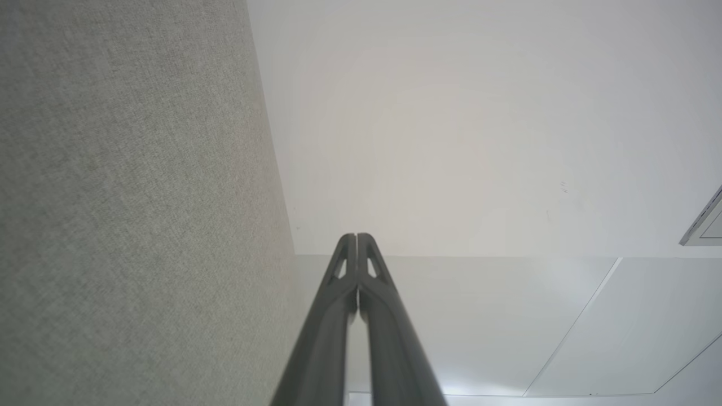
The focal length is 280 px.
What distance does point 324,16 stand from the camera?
1.546ft

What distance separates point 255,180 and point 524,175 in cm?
52.6

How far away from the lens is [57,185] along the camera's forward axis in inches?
4.40

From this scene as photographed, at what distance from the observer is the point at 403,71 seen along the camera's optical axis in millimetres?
499

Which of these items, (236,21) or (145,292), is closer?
(145,292)

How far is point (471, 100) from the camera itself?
50.0 cm

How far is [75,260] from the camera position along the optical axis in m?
0.120

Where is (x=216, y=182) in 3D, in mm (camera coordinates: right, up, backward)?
(-120, 8, -231)

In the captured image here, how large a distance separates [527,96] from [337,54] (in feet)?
1.139

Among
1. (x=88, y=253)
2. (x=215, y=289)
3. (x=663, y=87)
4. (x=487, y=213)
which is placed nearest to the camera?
(x=88, y=253)

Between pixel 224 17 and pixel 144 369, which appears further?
pixel 224 17

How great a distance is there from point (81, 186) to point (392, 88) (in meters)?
0.480

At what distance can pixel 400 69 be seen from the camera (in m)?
0.498

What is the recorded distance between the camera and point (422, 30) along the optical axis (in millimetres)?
456

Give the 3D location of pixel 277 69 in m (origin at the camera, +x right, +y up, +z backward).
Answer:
(-0.156, 0.234, -0.525)

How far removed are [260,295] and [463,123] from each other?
1.491 ft

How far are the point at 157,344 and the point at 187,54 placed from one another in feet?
0.644

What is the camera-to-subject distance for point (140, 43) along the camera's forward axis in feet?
0.500

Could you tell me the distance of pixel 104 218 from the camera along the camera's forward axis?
13.3cm

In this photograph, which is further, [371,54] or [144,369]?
[371,54]

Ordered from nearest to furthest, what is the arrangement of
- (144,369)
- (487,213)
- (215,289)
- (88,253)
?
(88,253)
(144,369)
(215,289)
(487,213)

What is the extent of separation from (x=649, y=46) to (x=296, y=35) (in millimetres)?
575

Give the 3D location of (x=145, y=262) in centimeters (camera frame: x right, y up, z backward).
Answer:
(-12.5, -4.2, -15.8)
